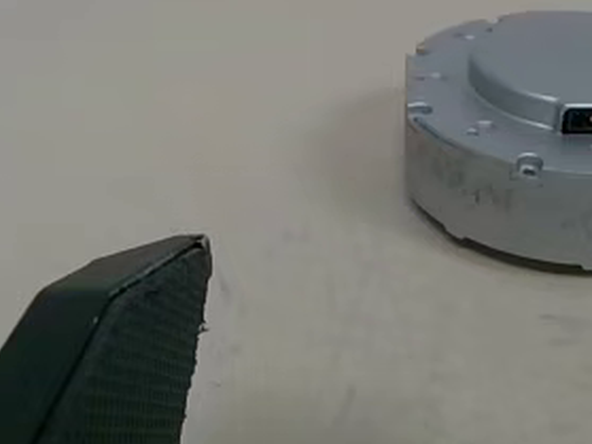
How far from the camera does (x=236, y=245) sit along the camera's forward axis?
0.666 feet

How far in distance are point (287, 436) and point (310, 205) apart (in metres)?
0.076

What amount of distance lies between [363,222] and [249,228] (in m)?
0.028

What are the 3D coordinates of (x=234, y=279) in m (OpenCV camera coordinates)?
(-0.013, 0.013, 0.193)

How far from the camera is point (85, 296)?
79mm

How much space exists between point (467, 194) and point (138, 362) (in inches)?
4.56

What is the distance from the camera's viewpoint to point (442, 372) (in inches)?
6.41

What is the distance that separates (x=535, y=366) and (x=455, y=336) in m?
0.018

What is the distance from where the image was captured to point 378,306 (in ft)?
0.593

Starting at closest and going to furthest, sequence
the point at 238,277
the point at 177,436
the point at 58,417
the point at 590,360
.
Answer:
the point at 58,417 → the point at 177,436 → the point at 590,360 → the point at 238,277

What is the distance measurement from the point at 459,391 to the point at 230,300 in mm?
56

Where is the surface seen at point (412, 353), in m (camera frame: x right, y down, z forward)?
(0.024, 0.026, 0.168)

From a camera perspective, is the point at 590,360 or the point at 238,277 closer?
the point at 590,360

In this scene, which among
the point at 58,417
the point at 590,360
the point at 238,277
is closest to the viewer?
the point at 58,417

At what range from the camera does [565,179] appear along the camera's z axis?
167 mm

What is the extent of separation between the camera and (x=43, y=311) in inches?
3.06

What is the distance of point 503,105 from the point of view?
7.23 inches

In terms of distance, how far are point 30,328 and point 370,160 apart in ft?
0.536

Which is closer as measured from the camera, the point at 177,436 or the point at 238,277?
the point at 177,436

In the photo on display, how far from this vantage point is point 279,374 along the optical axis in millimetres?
166

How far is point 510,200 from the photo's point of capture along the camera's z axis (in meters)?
0.176

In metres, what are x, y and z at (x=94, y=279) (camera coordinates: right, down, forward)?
(-0.019, 0.005, 0.084)
